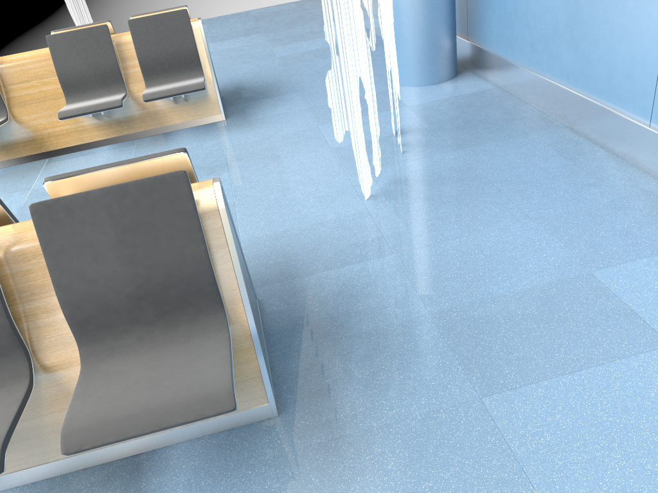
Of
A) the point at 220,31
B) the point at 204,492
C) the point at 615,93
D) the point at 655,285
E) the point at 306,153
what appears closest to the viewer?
the point at 204,492

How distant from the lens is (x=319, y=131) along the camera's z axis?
172 inches

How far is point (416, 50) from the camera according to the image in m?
4.75

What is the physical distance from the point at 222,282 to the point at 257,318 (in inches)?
19.0

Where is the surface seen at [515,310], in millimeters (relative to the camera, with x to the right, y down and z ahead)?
(767, 263, 2348)

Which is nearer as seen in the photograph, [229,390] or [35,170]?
[229,390]

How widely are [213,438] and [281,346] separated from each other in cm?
49

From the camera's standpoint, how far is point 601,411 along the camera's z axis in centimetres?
188

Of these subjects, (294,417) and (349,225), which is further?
(349,225)

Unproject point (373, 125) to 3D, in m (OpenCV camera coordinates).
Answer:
(0.26, -0.70, 3.28)

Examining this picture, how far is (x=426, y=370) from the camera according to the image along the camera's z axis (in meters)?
2.14

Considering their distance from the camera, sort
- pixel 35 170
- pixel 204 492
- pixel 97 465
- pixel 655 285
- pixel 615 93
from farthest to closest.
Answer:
pixel 35 170
pixel 615 93
pixel 655 285
pixel 97 465
pixel 204 492

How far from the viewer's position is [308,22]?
26.0 ft

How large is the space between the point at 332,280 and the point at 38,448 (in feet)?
4.50

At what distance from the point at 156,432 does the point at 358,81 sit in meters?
2.11

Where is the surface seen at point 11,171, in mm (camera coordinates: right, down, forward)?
(-2589, -616, 4652)

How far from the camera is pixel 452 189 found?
130 inches

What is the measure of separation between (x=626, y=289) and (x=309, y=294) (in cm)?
136

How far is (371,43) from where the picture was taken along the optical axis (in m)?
3.11

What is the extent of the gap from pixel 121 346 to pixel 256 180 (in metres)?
2.06

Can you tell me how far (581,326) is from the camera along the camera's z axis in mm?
2214

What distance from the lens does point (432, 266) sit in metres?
2.69

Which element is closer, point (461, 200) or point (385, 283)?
point (385, 283)
